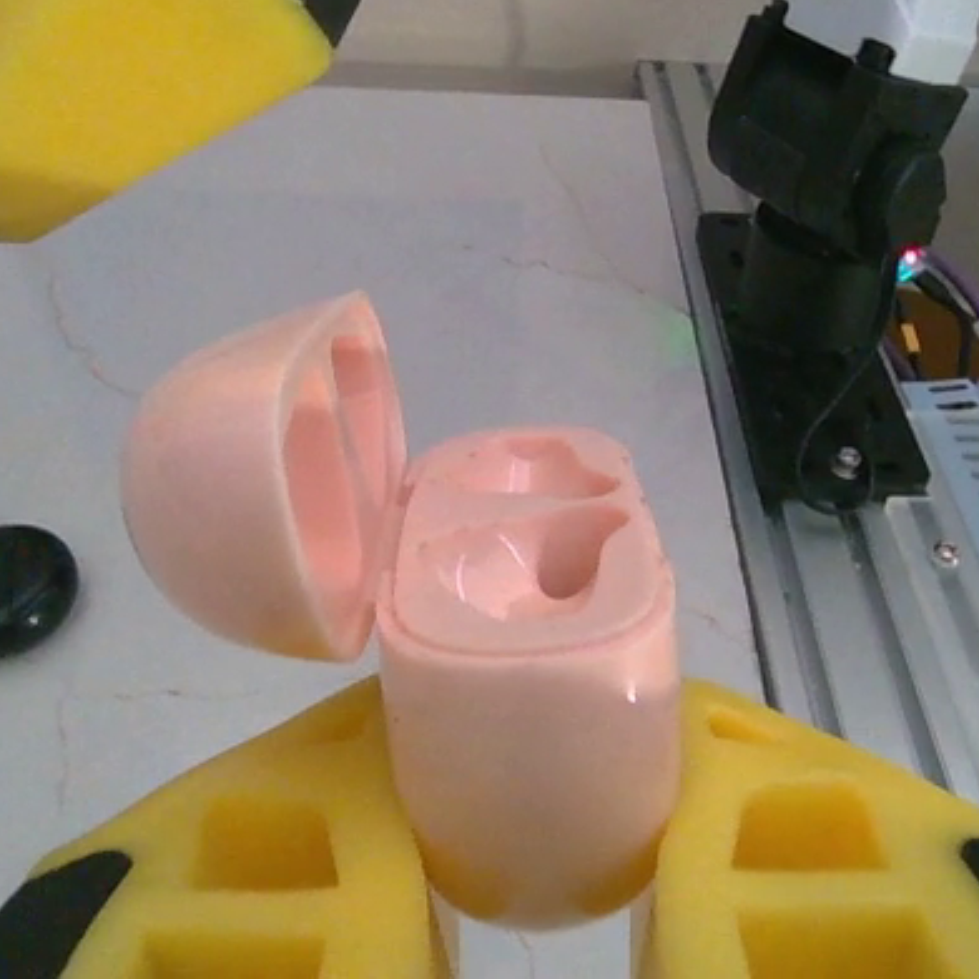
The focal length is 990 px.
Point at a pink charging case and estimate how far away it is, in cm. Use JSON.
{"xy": [505, 566], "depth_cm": 7.3}
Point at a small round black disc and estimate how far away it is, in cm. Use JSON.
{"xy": [3, 588], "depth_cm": 32.2}
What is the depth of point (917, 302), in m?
0.49
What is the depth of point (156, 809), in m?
0.07
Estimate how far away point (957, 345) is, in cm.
47.0
